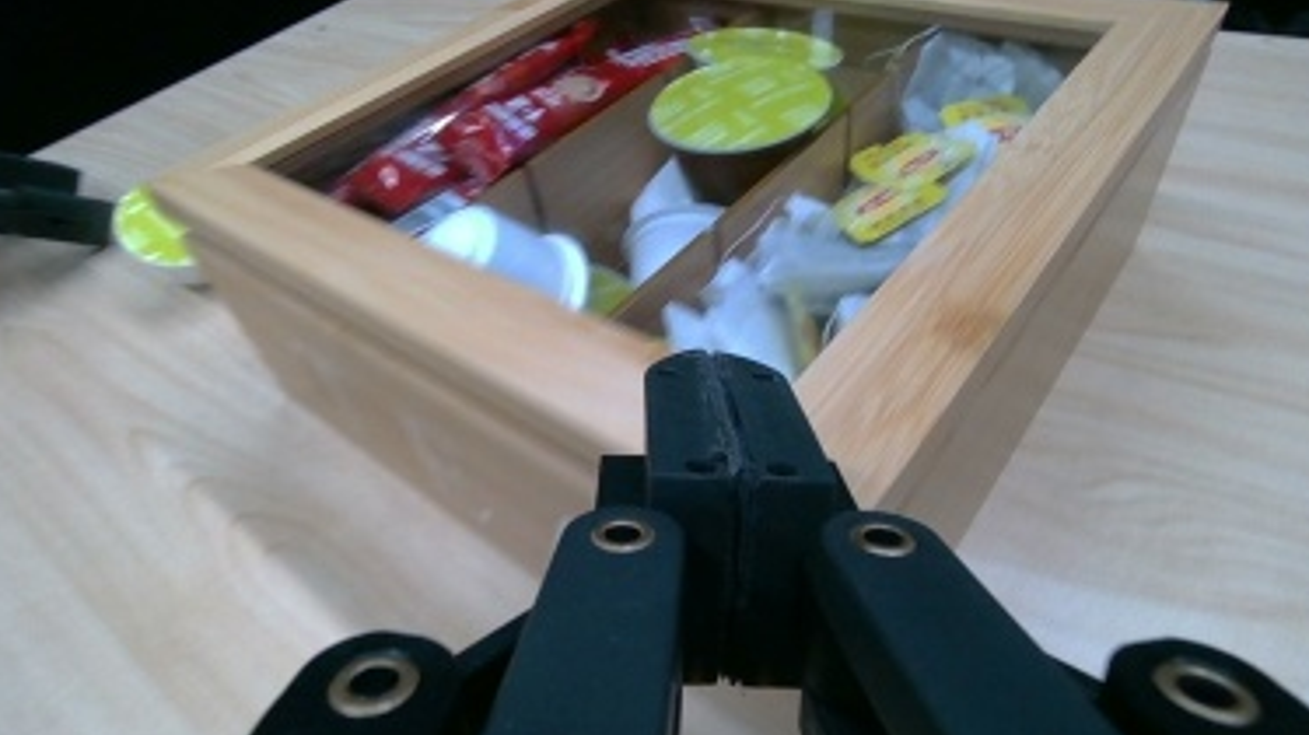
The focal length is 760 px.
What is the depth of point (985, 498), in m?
0.214
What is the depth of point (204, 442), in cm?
27.9
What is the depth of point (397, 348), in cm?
16.3
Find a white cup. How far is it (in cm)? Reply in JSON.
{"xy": [484, 239], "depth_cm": 18.8}
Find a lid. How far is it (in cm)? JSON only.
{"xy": [743, 103], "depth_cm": 21.4}
